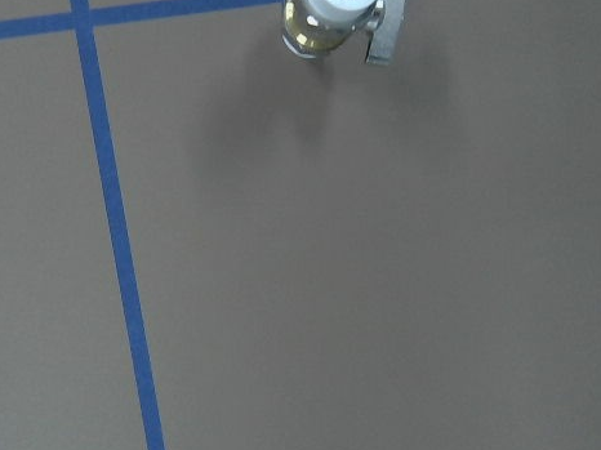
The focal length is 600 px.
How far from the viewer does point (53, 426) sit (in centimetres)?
34.5

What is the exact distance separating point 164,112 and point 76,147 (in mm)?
54

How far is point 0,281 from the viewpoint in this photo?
334mm

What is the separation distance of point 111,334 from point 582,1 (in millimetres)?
356

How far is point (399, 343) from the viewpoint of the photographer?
380 millimetres

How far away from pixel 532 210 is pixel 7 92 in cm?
32.5

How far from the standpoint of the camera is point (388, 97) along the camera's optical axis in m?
0.368

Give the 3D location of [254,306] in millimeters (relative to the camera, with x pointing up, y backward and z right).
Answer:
(-49, -362, -28)

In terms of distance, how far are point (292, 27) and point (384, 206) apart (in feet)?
0.401

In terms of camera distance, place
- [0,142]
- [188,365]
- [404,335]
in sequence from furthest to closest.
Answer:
[404,335]
[188,365]
[0,142]

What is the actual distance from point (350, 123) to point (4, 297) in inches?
8.93

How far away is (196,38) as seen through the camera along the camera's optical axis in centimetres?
34.4

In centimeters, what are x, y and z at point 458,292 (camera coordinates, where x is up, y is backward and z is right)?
(-4.2, -38.5, 9.9)

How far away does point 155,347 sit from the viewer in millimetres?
353

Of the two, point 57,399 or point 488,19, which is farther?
point 488,19

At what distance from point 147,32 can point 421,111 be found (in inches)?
6.71

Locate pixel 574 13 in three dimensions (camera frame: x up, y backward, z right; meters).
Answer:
(0.134, -0.385, 0.173)

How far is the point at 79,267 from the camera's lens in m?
0.341

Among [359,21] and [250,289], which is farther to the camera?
[250,289]

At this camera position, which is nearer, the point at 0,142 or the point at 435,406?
the point at 0,142

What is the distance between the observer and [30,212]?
33.4cm

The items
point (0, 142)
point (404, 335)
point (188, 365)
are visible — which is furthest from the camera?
point (404, 335)

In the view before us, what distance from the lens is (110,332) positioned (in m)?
0.347
